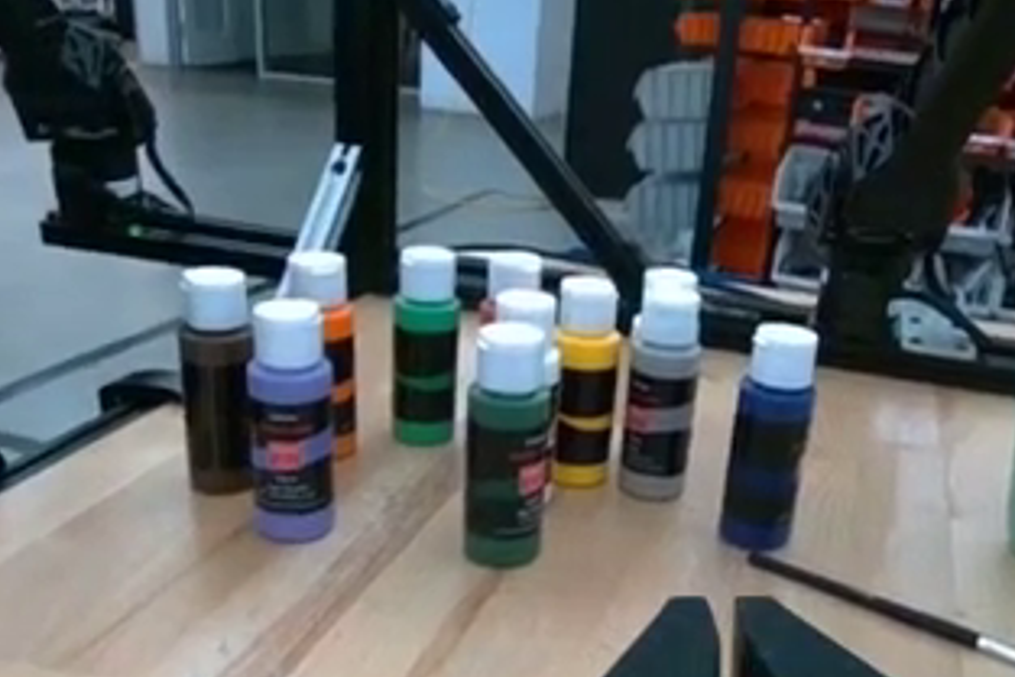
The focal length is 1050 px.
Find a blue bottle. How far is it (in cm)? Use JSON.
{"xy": [773, 425], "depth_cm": 44.9}
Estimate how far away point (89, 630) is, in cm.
38.0
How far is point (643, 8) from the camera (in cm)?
392.0
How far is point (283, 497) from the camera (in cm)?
43.7
